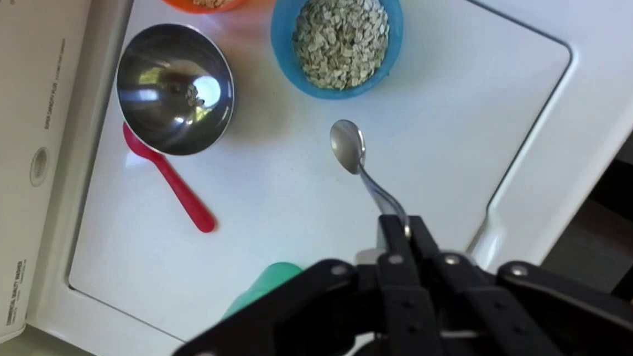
### If the image were mistakenly rotated 180 degrees, which side of centre would the silver bowl at column 147, row 124 land on, right or left?
a. right
b. left
a

### Which way should the camera turn, right or left, for the silver bowl at column 147, row 124 to still be visible after whatever is at the centre of the current view has left the frame?
a. left
b. right
a

